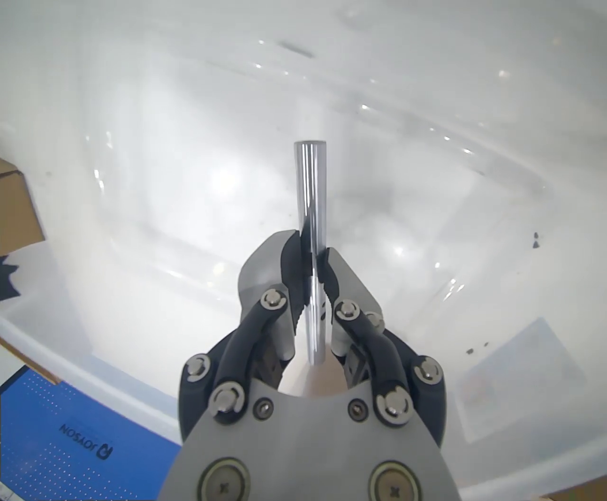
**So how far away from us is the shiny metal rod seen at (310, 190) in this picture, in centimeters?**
11.3

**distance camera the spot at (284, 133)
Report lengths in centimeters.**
11.6

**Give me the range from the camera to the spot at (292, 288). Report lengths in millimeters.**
112

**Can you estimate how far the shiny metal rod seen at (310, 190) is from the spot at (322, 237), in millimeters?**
26

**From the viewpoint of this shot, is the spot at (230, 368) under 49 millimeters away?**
No.

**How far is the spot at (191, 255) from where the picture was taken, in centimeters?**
17.7

